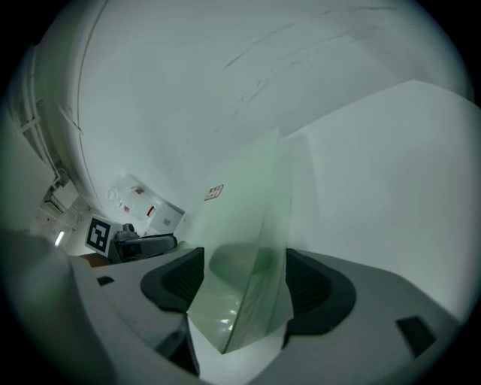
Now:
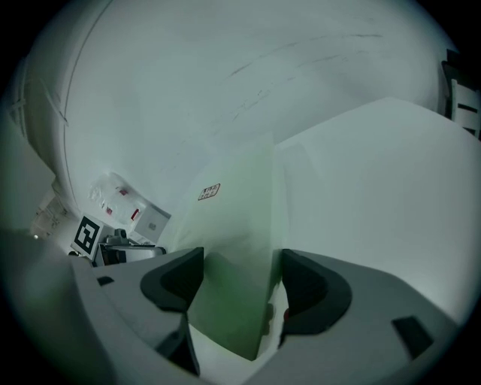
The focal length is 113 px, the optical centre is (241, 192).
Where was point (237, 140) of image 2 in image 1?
[239, 137]
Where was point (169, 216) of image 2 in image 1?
[183, 212]
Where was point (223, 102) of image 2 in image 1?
[220, 99]
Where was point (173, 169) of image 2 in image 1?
[182, 169]
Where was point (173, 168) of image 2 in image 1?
[181, 168]
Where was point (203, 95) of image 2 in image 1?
[199, 94]
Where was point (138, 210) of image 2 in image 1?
[153, 207]
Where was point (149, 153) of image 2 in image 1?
[158, 155]
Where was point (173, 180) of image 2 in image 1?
[183, 179]
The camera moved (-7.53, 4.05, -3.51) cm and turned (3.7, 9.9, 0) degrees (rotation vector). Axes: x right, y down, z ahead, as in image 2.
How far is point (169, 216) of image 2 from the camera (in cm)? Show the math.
Same point in image 1: (183, 212)
Lens distortion: too large to triangulate
Depth by eye ≈ 99.3 cm
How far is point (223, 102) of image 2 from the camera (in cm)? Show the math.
Same point in image 1: (220, 99)
Lens distortion: too large to triangulate
Depth by eye ≈ 43.3 cm
